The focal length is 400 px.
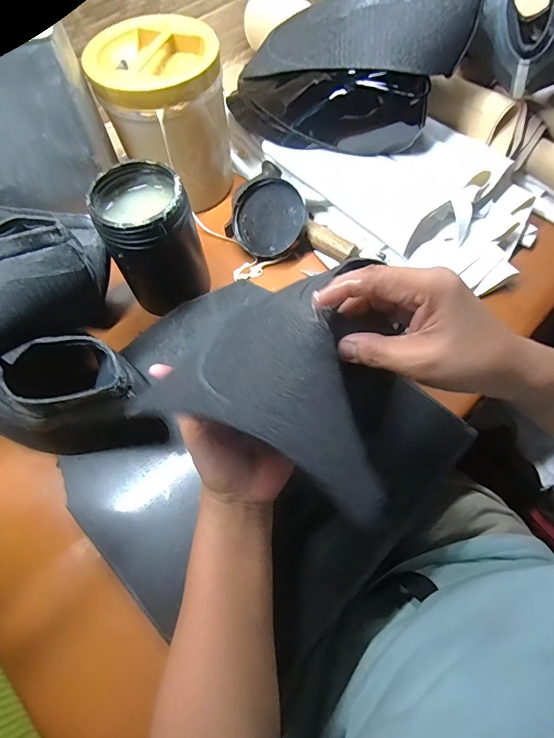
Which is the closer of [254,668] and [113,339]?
[254,668]

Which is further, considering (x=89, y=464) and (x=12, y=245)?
(x=89, y=464)

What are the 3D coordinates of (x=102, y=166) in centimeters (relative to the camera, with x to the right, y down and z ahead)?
(-19.5, -22.6, 45.1)

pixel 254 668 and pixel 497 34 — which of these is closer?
pixel 254 668

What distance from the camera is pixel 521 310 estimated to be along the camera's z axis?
0.474 meters

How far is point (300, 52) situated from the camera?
45.4cm

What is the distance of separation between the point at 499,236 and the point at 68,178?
1.638 feet

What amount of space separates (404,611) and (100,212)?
49.1 cm

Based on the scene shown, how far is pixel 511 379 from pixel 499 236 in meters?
0.295

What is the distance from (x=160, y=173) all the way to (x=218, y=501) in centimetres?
33.1

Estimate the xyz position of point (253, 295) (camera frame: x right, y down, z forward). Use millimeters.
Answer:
(-27, -85, 466)

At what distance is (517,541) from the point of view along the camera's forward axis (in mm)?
453

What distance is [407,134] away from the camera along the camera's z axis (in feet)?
1.474

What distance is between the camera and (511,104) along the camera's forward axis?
17.79 inches

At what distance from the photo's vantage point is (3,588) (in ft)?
1.155

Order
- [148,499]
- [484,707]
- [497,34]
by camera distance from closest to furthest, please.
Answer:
[484,707]
[148,499]
[497,34]

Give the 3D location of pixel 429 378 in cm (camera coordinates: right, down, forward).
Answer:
(9.7, 0.6, 25.6)

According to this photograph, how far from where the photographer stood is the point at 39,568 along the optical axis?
0.368 m

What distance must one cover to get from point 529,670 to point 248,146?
2.076ft

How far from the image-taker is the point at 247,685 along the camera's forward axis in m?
0.261

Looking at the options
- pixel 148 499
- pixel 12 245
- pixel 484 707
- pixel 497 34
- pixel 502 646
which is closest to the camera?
pixel 484 707

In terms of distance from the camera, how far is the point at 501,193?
48.6 cm

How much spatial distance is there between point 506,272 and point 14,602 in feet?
1.957
